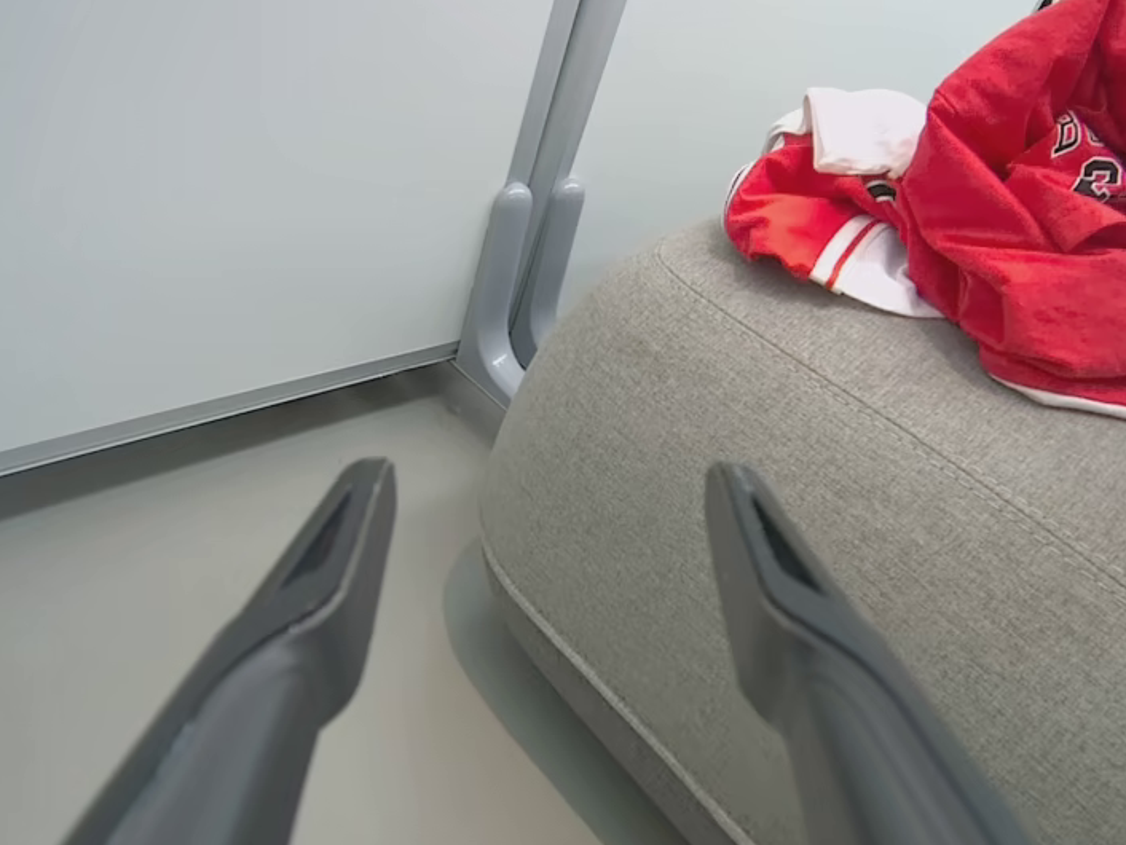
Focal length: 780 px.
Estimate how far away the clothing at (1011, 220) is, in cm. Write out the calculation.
Actual size ~ 15.8 cm
Endpoints: (941, 85), (1111, 412)
Size in pixels = sqrt((1111 - 941)**2 + (412 - 85)**2) = 369 px
Distance = focal length * actual size / size in pixels = 780 * 15.8 / 369 = 33.4 cm
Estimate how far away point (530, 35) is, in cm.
58.3
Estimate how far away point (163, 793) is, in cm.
6.2
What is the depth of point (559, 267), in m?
0.758
